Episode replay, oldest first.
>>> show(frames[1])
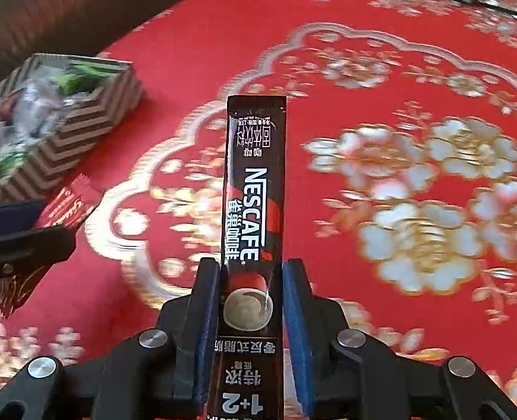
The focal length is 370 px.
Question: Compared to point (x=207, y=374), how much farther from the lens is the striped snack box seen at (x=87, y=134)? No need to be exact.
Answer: 0.18 meters farther.

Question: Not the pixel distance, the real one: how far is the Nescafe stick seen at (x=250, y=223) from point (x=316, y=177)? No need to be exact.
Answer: approx 0.09 meters

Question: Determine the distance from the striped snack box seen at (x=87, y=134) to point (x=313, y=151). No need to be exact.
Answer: Roughly 0.17 meters.

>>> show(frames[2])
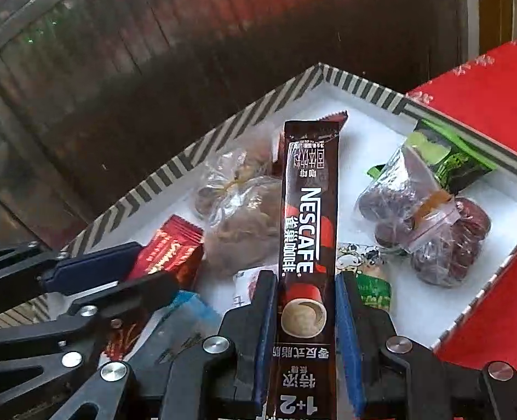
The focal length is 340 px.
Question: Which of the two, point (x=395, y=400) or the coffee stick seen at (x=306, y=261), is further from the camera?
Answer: The coffee stick seen at (x=306, y=261) is more distant.

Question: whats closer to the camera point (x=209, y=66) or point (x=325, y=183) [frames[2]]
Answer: The closer one is point (x=325, y=183).

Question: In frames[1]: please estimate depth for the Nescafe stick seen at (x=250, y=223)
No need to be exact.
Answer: The Nescafe stick seen at (x=250, y=223) sits about 0.13 meters away.

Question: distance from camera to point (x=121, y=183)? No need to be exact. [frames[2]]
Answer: It's 0.43 meters away.

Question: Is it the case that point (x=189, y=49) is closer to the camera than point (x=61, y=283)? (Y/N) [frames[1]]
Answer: N.

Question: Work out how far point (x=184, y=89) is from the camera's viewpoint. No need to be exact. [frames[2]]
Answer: 0.39 meters, roughly.

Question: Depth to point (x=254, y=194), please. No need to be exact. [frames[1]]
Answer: I'd say 0.13 meters.

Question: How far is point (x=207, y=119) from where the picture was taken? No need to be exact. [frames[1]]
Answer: Depth: 0.26 meters.

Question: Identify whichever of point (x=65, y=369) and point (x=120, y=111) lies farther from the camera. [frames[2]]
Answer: Point (x=120, y=111) is deeper.

